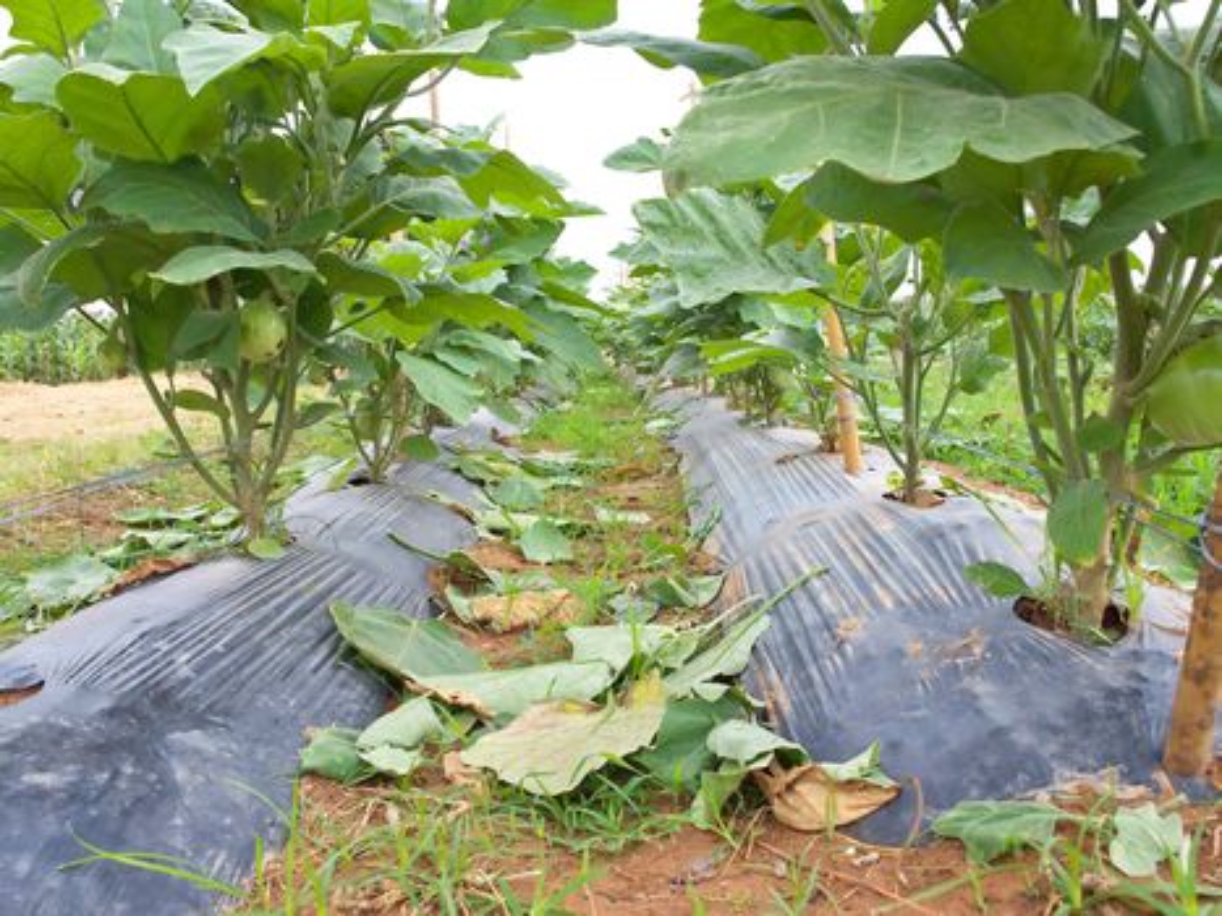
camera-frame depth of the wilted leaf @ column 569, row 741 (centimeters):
150
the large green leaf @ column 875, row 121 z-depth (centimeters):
111
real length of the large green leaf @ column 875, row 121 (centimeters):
33
